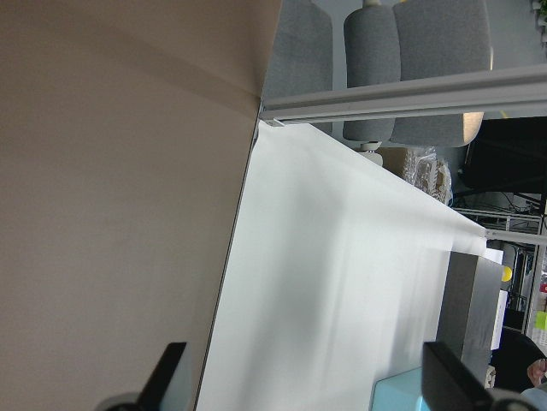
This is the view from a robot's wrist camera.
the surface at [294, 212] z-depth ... 0.612 meters.
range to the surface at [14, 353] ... 0.343 meters.
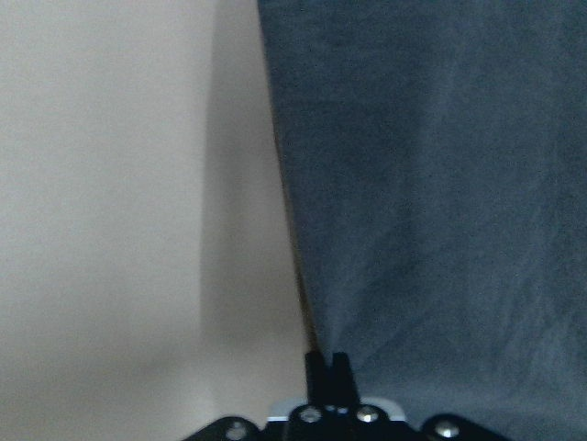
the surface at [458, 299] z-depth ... 0.191 meters.
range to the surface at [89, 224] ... 0.136 meters.
